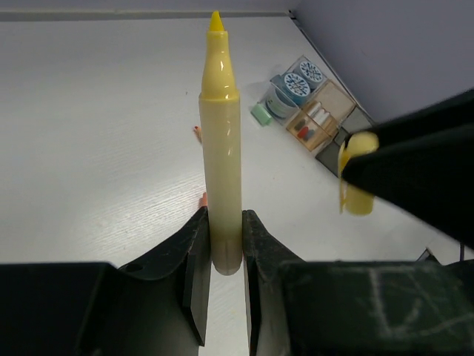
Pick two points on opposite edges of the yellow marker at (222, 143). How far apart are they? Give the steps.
Actual span: about 1.4 cm
Edges: (202, 144), (240, 143)
Apparent span = sqrt((240 - 202)^2 + (144 - 143)^2) = 38 px
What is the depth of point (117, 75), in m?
0.489
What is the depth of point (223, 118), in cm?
9.7
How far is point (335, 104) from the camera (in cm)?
66.1
